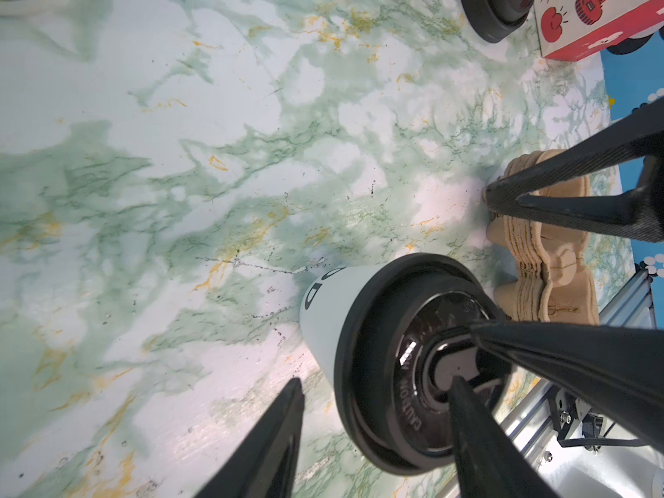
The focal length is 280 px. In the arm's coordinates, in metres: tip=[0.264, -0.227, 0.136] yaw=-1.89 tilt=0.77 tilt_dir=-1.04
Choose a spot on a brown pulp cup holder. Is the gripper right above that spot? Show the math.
Brown pulp cup holder: pixel (559, 268)
Spot straight below the gripper: (349, 375)
Error right in the image ≈ 0.251 m
Error up in the image ≈ 0.033 m
Image right, in the arm's axes = (cos(yaw), sin(yaw)) = (cos(-1.89), sin(-1.89)) = (-0.314, -0.949)
Image up, in the arm's axes = (-sin(yaw), cos(yaw)) = (0.949, -0.314)
Move = error right · image right + error up · image up = 0.251 · (-0.314, -0.949) + 0.033 · (0.949, -0.314) = (-0.047, -0.249) m
Goal = tip + move = (0.264, -0.227) + (-0.047, -0.249) = (0.217, -0.476) m
Length of the move = √((-0.047)² + (-0.249)²) = 0.253 m
Lined up (within 0.02 m)? 0.253 ≥ 0.02, so no
